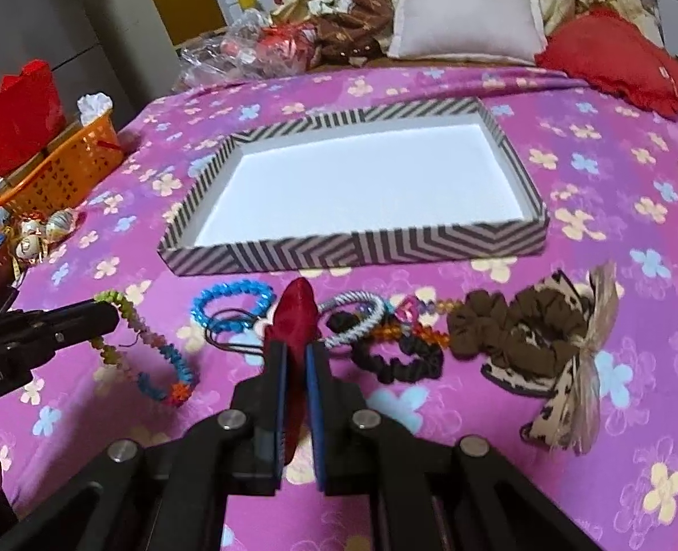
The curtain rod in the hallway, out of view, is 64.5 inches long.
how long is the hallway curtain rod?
64.5 inches
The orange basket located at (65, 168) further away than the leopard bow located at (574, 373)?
Yep.
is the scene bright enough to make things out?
yes, it's well lit
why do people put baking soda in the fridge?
It helps absorb unpleasant odors.
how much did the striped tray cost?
can't tell from the photo
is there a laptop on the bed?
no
